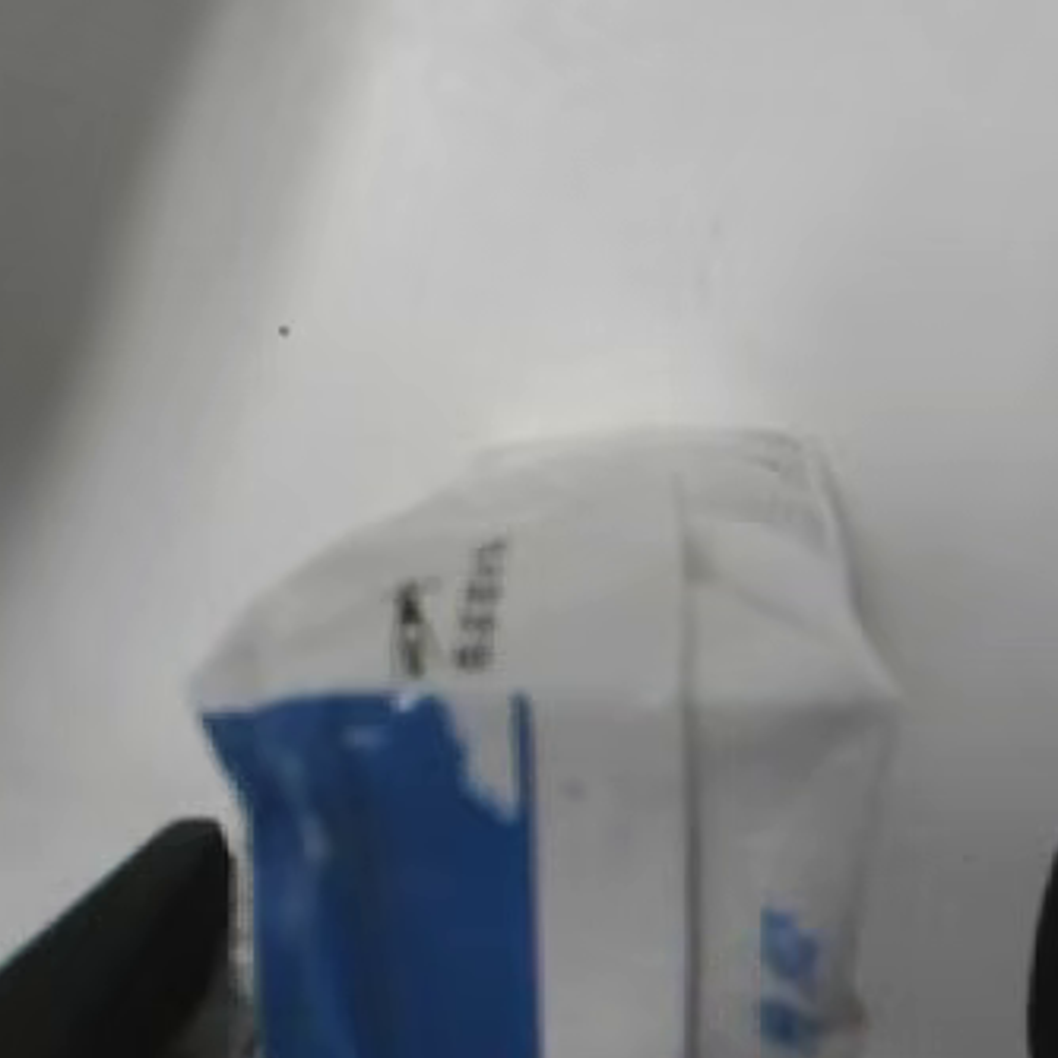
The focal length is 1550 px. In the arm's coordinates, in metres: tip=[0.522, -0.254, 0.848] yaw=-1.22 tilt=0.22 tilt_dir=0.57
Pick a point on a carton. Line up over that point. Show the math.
Carton: at (568, 964)
Going straight down, the gripper lands at: (650, 943)
Gap right in the picture ≈ -0.003 m
Gap up in the picture ≈ 0.015 m
Picture right, in the arm's axes = (cos(yaw), sin(yaw)) = (cos(-1.22), sin(-1.22)) = (0.344, -0.939)
Picture up, in the arm's axes = (-sin(yaw), cos(yaw)) = (0.939, 0.344)
Move = gap right × picture right + gap up × picture up = -0.003 × (0.344, -0.939) + 0.015 × (0.939, 0.344) = (0.013, 0.008) m
New position = tip + move = (0.522, -0.254) + (0.013, 0.008) = (0.535, -0.246) m
Length of the move = √(0.013² + 0.008²) = 0.015 m
Lined up to begin with (within 0.02 m)? 0.015 < 0.02, so yes
